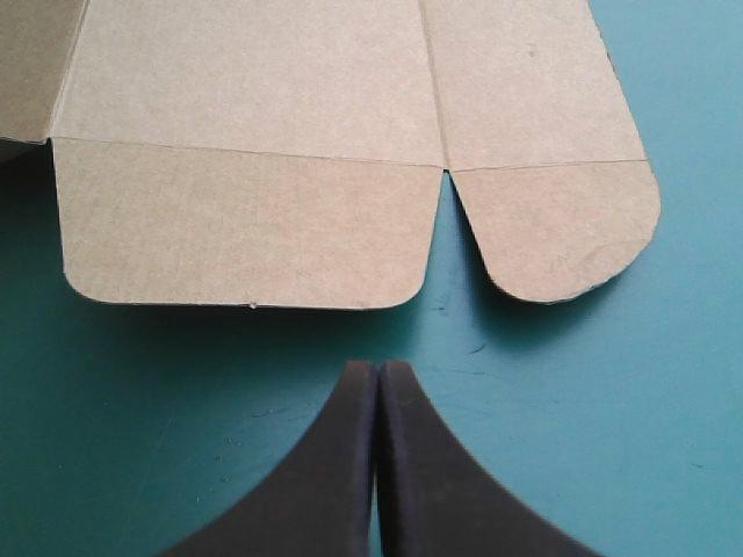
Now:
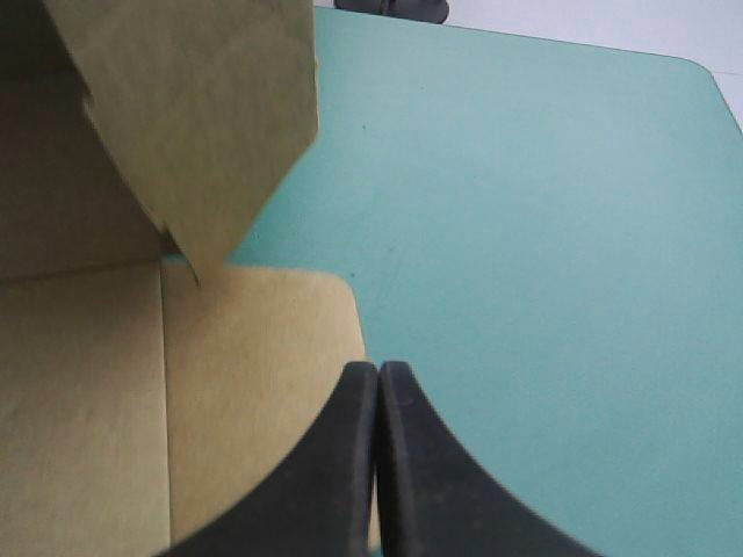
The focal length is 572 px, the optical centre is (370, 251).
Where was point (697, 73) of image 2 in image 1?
out of view
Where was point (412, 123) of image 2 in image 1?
out of view
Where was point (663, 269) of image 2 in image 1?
out of view
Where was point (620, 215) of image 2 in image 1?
out of view
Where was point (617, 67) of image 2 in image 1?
out of view
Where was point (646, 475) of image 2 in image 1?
out of view
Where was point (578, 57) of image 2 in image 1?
out of view
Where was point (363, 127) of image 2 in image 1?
out of view
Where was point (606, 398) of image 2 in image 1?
out of view
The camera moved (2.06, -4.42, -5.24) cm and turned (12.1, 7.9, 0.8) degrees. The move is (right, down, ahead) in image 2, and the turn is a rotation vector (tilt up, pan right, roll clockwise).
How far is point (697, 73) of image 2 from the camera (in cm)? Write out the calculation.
Same point in image 1: out of view, so can't triangulate
Estimated depth: about 61.4 cm
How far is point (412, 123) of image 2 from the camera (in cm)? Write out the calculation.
Same point in image 1: out of view, so can't triangulate
Estimated depth: about 50.8 cm
